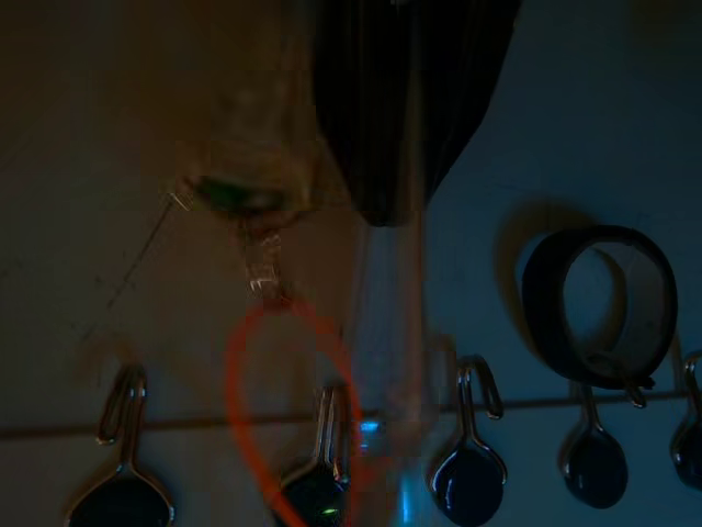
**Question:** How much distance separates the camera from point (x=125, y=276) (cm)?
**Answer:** 11.7 cm

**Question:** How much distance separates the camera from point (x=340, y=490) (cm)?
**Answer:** 10.8 cm

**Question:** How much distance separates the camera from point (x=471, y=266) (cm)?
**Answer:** 14.0 cm

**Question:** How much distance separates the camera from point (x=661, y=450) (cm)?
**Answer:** 15.3 cm

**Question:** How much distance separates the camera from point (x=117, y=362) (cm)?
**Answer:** 11.2 cm

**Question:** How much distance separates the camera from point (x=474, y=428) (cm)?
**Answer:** 13.7 cm

